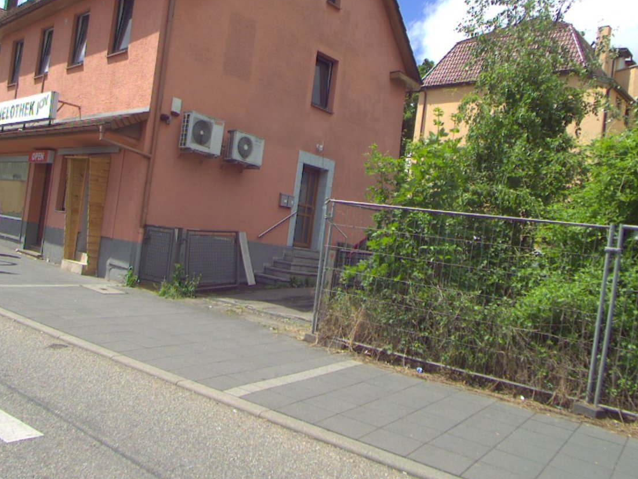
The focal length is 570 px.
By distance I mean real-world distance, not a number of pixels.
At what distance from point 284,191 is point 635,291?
910 centimetres

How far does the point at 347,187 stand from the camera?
16.0 metres

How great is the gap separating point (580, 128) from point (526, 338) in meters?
3.40

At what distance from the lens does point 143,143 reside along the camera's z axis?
11.3 meters

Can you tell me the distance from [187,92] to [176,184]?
1.87 m

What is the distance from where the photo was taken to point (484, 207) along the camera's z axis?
941cm

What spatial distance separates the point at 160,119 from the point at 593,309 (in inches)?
337

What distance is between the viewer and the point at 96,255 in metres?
12.0

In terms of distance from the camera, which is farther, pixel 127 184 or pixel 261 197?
pixel 261 197

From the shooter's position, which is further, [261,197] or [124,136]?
[261,197]

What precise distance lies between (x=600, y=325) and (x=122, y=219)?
8.89m

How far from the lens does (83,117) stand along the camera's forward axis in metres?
13.3

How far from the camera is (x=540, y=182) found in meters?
9.09

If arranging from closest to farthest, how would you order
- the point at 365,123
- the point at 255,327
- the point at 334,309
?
the point at 334,309, the point at 255,327, the point at 365,123

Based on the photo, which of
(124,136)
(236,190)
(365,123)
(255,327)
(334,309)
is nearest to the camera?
(334,309)

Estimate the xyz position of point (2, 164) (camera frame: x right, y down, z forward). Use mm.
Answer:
(-9706, -2220, 16868)

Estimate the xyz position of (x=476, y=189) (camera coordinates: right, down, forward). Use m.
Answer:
(2.29, -0.71, 8.59)

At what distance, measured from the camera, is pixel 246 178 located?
43.6 feet

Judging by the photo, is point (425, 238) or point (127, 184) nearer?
point (425, 238)

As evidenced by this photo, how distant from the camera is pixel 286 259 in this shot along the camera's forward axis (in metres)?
14.3

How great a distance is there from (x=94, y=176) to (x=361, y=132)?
7.60m

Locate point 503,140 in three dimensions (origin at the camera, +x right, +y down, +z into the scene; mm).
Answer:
(2848, -1490, 9121)

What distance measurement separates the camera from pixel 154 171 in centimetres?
1148
